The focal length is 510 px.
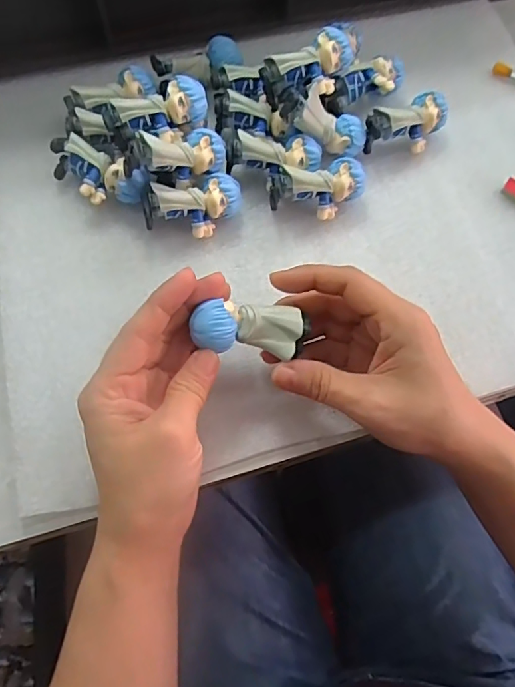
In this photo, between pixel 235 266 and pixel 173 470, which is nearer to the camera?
pixel 173 470

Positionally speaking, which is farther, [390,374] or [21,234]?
[21,234]

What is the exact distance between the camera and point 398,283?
0.33 meters

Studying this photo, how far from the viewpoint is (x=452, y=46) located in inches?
15.63

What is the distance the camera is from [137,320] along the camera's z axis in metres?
0.24

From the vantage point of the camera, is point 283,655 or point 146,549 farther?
point 283,655

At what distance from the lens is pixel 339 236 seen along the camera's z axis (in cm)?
34.3

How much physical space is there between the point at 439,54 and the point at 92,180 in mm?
281

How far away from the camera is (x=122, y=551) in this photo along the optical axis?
23.0cm

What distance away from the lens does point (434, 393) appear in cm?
24.8

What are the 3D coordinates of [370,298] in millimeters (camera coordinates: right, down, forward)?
(56, -22, 256)

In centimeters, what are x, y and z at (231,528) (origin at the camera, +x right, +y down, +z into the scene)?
(-2.2, 15.8, 44.0)

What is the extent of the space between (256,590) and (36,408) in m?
0.25

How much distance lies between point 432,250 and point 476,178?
0.07 metres

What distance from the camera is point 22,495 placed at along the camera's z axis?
270 mm

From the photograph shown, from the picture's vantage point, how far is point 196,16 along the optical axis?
0.38 metres

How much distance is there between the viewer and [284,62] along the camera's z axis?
0.33 metres

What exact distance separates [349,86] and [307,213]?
97 mm

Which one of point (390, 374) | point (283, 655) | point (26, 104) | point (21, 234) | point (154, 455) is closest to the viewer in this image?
point (154, 455)

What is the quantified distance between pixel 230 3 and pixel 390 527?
43.7 cm

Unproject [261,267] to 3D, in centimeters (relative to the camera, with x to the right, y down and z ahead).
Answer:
(0.2, -4.9, 33.2)

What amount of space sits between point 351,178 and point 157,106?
0.13m

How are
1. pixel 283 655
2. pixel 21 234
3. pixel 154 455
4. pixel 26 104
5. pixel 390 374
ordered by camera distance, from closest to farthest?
pixel 154 455, pixel 390 374, pixel 21 234, pixel 26 104, pixel 283 655
